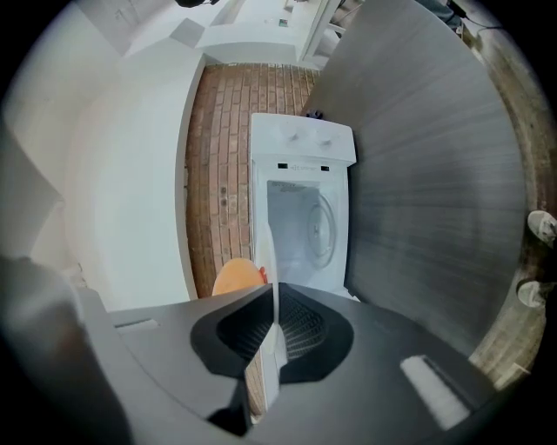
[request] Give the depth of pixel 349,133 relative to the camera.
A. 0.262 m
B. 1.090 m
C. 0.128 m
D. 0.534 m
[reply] A
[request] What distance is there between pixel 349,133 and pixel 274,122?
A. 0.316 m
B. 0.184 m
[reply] B
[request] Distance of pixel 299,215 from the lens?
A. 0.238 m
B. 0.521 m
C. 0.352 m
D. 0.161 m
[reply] B
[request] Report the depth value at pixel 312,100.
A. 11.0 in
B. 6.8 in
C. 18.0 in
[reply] C
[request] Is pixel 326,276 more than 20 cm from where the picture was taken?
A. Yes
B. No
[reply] A
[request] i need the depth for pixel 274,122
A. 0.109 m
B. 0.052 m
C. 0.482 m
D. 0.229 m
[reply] D
